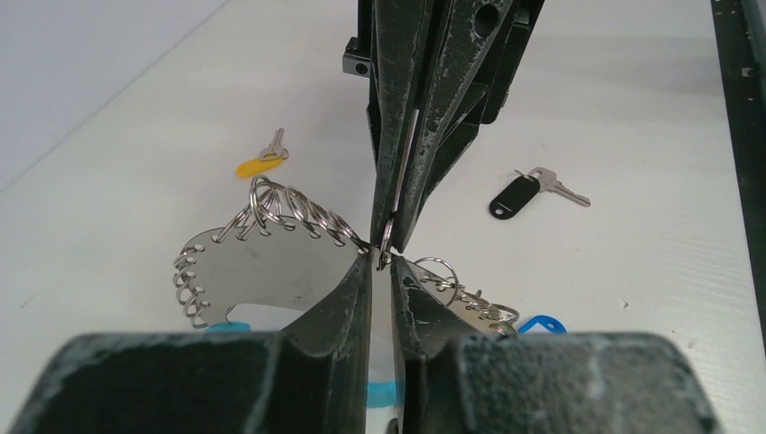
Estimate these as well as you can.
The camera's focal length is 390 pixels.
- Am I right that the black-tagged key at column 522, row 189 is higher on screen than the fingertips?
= yes
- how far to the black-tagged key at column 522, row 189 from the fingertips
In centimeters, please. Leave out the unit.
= 20.0
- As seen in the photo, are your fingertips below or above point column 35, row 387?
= above
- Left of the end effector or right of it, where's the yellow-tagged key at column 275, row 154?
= left
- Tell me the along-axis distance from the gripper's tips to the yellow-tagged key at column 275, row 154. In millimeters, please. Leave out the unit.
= 217
